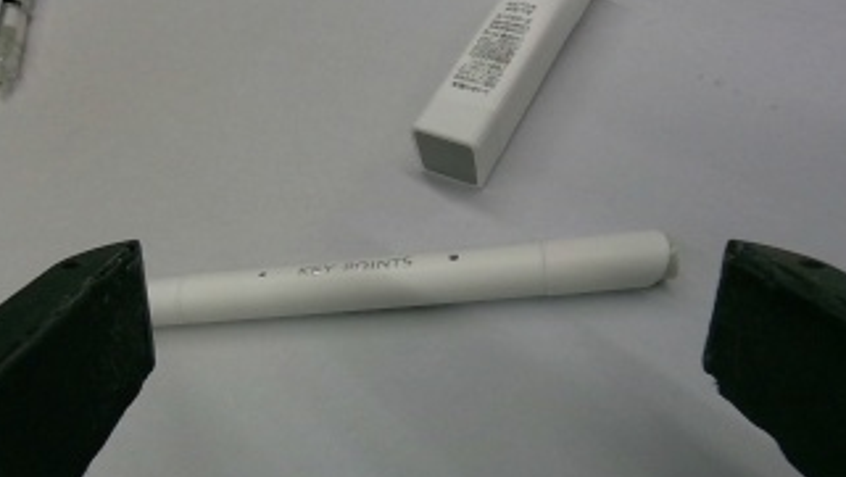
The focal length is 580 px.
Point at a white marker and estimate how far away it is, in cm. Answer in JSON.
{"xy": [623, 262], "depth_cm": 12.6}
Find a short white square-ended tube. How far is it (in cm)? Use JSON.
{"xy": [473, 114], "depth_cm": 14.6}
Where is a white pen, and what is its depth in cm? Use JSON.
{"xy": [3, 54], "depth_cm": 24.5}
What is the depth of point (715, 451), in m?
0.110
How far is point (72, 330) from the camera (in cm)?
6.9
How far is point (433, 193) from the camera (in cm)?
16.0
